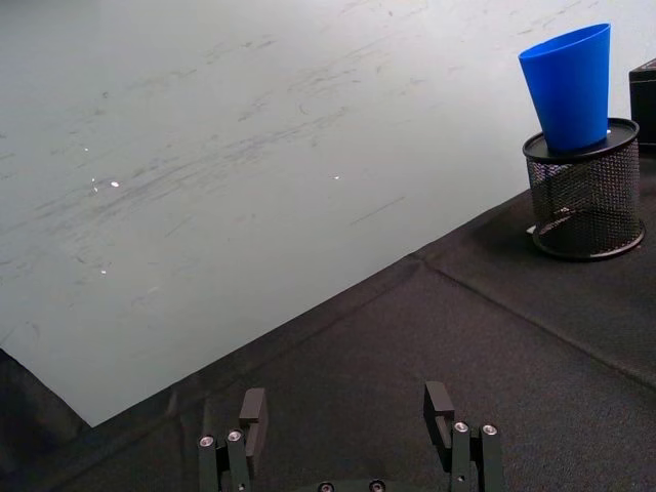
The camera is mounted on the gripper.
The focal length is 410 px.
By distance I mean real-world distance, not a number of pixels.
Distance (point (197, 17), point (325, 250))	412 millimeters
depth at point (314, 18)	606 millimeters
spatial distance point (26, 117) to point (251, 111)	301 millimeters
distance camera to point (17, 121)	535 millimeters
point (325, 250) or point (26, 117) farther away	point (325, 250)
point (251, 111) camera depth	620 millimeters
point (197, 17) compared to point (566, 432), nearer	point (566, 432)
